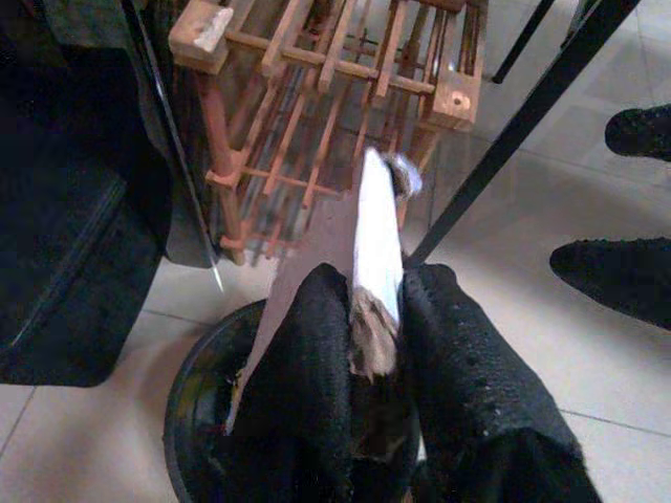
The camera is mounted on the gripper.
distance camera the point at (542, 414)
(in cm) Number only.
5.8
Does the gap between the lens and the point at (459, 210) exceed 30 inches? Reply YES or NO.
NO.
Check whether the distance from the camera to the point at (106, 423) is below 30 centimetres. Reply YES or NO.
NO.
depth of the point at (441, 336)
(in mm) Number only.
68
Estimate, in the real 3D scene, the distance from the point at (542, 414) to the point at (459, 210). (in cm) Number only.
55.5
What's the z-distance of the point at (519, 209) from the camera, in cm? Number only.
89.1
